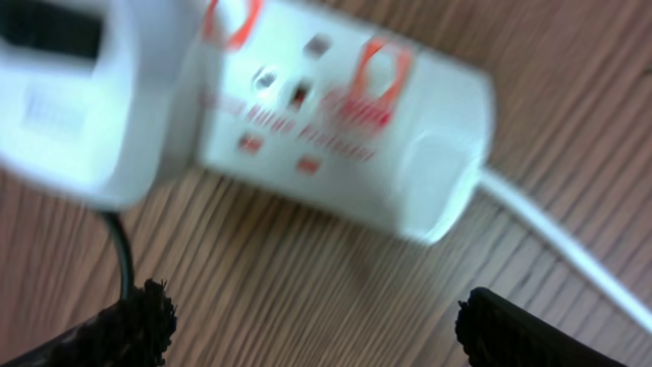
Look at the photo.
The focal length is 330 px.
how far is the spot at [306, 39] from the spot at [617, 220] in real life
In millimetres, please.
Answer:
Approximately 160 mm.
camera to the spot at [100, 108] longer than camera to the spot at [400, 36]?
Answer:
no
From this vantage point, how far off is the spot at [617, 220] in millimetres?
Answer:
Looks like 149 mm.
Is the spot at [522, 161] in front of the spot at [257, 103], as seen from the camera?
Answer:
no
Estimate depth: the spot at [357, 141]. In millimetres, please.
Answer:
The depth is 117 mm.
Compute the depth of the spot at [306, 39] in camera coordinates. In millimetres, please.
Answer:
It's about 112 mm away.
